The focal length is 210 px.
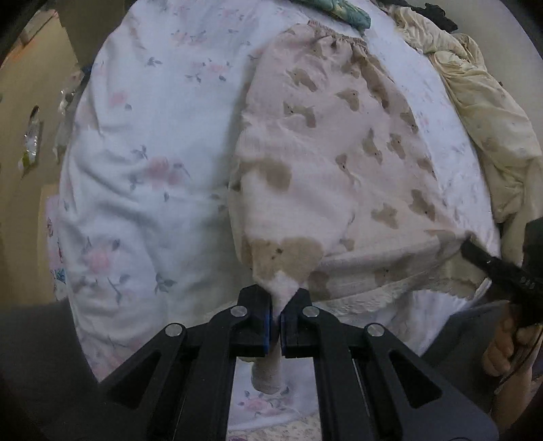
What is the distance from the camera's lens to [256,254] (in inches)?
4.10

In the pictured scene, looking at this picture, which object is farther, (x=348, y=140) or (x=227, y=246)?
(x=348, y=140)

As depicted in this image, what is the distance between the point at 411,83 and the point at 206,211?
0.538 metres

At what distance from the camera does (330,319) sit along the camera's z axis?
0.070 metres

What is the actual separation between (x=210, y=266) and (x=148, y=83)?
7.35 inches

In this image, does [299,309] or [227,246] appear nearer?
[299,309]

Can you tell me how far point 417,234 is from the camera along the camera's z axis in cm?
14.7

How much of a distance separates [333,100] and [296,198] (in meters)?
0.158

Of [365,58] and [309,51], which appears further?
[365,58]

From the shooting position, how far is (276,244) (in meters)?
0.106

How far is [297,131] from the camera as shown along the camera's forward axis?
185mm

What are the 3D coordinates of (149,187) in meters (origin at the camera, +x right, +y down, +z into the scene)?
(-0.091, -0.023, 0.135)

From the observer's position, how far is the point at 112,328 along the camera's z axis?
0.350ft

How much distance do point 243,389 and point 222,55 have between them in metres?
0.348

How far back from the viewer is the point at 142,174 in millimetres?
134

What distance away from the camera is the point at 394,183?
0.746 ft

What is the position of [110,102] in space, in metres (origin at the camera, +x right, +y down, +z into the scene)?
(-0.152, -0.108, 0.129)
